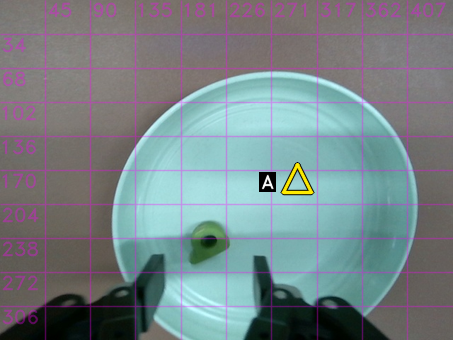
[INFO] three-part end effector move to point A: 0.060 m right / 0.051 m up / 0.035 m forward
